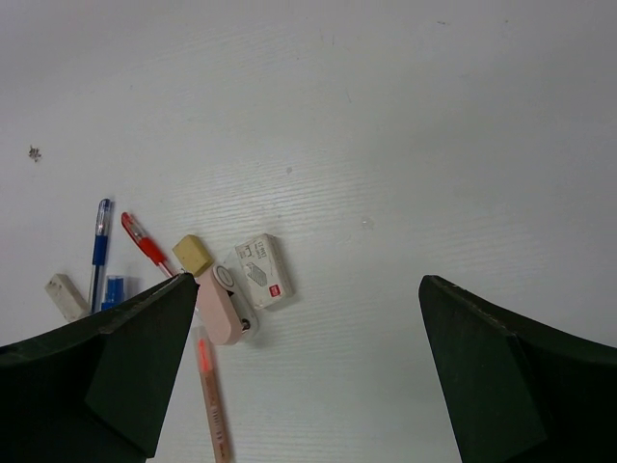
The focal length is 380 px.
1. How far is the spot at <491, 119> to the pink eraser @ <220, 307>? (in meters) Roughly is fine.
about 0.25 meters
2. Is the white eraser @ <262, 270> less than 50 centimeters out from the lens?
yes
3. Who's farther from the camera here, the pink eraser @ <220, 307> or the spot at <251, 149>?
the spot at <251, 149>
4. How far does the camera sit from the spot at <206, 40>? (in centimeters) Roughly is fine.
about 36 centimeters
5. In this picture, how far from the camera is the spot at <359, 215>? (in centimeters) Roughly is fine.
about 30 centimeters
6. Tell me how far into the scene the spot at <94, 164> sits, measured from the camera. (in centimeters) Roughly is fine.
about 39 centimeters
